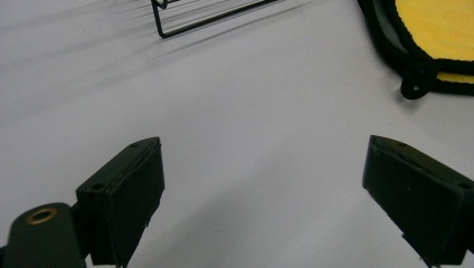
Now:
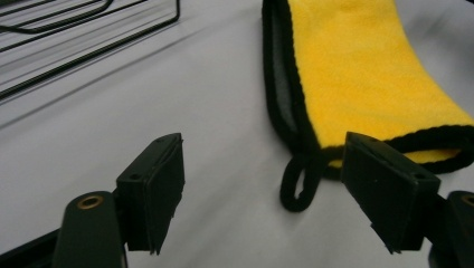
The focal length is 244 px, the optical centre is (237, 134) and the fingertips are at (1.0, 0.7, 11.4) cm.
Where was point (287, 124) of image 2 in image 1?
[400, 49]
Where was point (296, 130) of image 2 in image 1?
[408, 52]
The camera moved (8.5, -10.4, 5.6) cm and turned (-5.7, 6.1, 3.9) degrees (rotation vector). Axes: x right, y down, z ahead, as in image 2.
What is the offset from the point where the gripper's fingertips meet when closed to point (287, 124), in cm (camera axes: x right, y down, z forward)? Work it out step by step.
Same point in image 1: (400, 49)
Lens distortion: small
Corrected for the turn = (400, 49) rotated by (5.7, -6.1, -3.9) degrees = (364, 17)
Disparity in y = 17 − 124 = -107 px
Pixels from centre = 17 − 134 = -117 px
Depth = (focal length × move down − pixels from centre × move ahead) ÷ disparity = (244 × (-10.4) − (-117) × 5.6) ÷ (-107) = (-2537.6 − (-655.2)) ÷ (-107) = -1882.4 ÷ (-107) = 17.6 cm
Right of the camera = (x − centre x) × depth ÷ focal length = (287 − 237) × 17.6 ÷ 244 = 3.6 cm
Down from the camera = (y − centre y) × depth ÷ focal length = (124 − 134) × 17.6 ÷ 244 = -0.7 cm
From the fingertips = (right, down, depth) − fingertips = (3.6, -0.7, 17.6) − (1.0, 0.7, 11.4) = (2.6, -1.4, 6.2) cm
Between the fingers? no
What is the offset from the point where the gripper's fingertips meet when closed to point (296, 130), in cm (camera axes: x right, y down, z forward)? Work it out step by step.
Same point in image 1: (408, 52)
Lens distortion: small
Corrected for the turn = (408, 52) rotated by (5.7, -6.1, -3.9) degrees = (371, 20)
Disparity in y = 20 − 130 = -110 px
Pixels from centre = 20 − 134 = -114 px
Depth = (focal length × move down − pixels from centre × move ahead) ÷ disparity = (244 × (-10.4) − (-114) × 5.6) ÷ (-110) = (-2537.6 − (-638.4)) ÷ (-110) = -1899.2 ÷ (-110) = 17.3 cm
Right of the camera = (x − centre x) × depth ÷ focal length = (296 − 237) × 17.3 ÷ 244 = 4.2 cm
Down from the camera = (y − centre y) × depth ÷ focal length = (130 − 134) × 17.3 ÷ 244 = -0.3 cm
From the fingertips = (right, down, depth) − fingertips = (4.2, -0.3, 17.3) − (1.0, 0.7, 11.4) = (3.2, -1.0, 5.9) cm
Between the fingers? no
